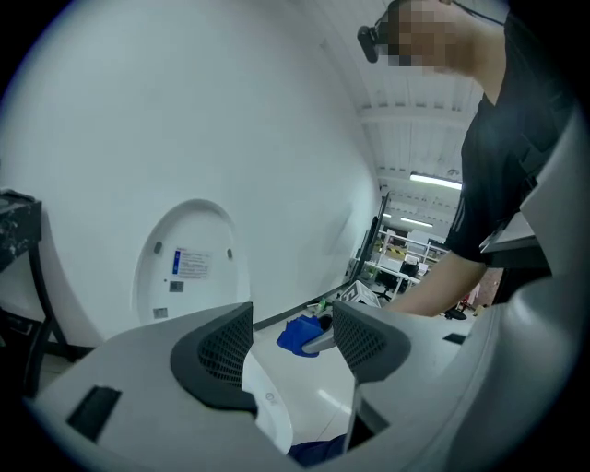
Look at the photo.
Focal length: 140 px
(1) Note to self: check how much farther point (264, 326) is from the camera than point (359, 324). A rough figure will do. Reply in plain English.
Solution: That's about 1.08 metres.
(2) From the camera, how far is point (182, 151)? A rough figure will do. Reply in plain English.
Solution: 0.39 metres from the camera.
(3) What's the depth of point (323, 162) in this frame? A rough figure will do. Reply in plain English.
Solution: Approximately 1.17 metres.
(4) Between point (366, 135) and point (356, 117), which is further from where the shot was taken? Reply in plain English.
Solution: Point (366, 135) is more distant.
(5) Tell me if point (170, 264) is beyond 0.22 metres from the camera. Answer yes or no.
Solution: yes
